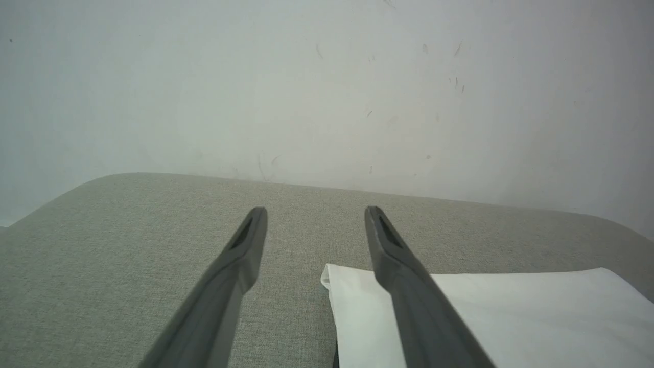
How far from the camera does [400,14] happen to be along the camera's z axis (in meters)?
0.446

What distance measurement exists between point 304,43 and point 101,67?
1.375 feet

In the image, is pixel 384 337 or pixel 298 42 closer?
pixel 384 337

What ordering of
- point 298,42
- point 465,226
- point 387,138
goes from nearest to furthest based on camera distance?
point 465,226
point 298,42
point 387,138

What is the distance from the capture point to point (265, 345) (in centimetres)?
20.1

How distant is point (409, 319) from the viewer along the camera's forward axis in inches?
2.53

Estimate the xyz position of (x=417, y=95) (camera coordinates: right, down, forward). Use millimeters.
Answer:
(191, -171, 515)

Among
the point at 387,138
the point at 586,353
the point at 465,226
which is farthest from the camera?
the point at 387,138

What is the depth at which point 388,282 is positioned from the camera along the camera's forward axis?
0.261 ft

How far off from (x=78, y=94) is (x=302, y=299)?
65.3 cm

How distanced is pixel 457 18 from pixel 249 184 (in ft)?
1.593

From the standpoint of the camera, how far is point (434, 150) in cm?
57.1

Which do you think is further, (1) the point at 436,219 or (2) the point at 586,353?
(1) the point at 436,219

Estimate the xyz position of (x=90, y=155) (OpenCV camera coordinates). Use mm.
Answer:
(-570, -56, 587)

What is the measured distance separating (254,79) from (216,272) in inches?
19.78

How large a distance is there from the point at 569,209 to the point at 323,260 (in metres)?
0.742

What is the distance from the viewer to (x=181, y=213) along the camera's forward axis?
0.352 meters

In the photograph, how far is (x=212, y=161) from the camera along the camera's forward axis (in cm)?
59.7

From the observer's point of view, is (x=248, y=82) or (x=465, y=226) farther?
(x=248, y=82)

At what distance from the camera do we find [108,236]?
0.304 metres

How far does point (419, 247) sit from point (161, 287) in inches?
11.52

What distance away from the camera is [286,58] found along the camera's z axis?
486 millimetres

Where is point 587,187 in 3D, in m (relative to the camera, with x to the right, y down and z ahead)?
(0.672, 0.024, 0.609)
